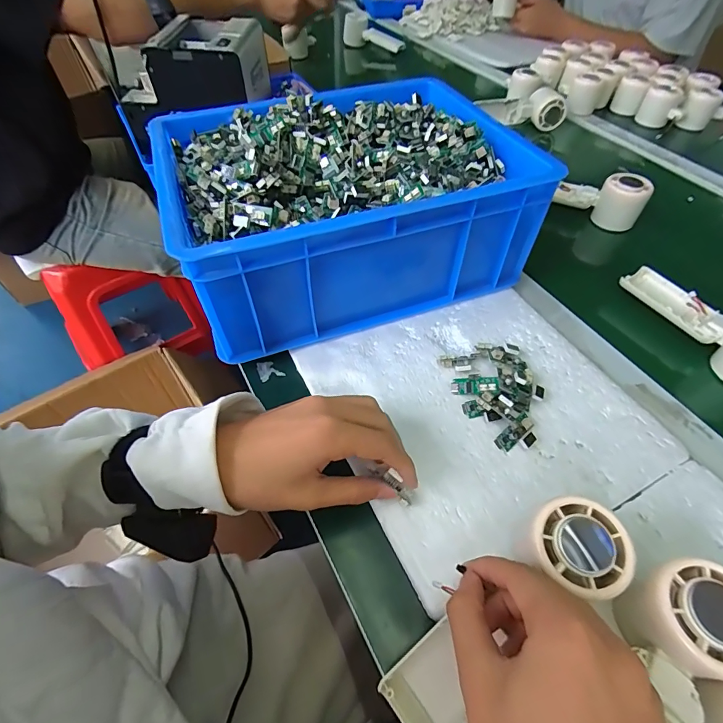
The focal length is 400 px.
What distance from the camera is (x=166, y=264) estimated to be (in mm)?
869

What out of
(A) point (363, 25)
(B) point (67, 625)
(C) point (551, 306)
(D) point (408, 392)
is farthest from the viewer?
(A) point (363, 25)

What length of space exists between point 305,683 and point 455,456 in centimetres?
23.7

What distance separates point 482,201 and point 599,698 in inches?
12.47

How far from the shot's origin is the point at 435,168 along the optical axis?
333 millimetres

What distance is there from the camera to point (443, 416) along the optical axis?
342 mm

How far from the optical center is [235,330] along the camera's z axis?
35.1cm

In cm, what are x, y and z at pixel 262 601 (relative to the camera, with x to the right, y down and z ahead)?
(-9.8, 23.8, 39.7)

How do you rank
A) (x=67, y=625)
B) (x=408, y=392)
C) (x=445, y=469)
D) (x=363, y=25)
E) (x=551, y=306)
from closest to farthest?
(x=67, y=625) → (x=445, y=469) → (x=408, y=392) → (x=551, y=306) → (x=363, y=25)

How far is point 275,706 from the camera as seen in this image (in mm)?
330

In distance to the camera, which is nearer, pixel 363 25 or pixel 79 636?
pixel 79 636

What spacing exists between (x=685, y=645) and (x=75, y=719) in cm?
32.4

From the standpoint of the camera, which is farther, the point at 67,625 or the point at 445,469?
the point at 445,469

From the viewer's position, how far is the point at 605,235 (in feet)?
1.857

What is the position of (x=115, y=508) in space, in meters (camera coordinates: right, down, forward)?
(-0.172, 0.103, 0.280)

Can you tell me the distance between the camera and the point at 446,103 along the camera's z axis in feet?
1.621

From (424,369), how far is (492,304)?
117 millimetres

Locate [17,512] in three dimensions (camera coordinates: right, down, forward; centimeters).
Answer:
(-23.2, 10.2, 27.1)

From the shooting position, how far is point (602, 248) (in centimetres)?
57.6

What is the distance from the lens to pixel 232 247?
28.0 centimetres

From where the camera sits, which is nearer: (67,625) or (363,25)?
(67,625)

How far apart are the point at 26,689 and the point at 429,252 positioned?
0.394 m

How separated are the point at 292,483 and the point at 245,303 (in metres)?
0.158
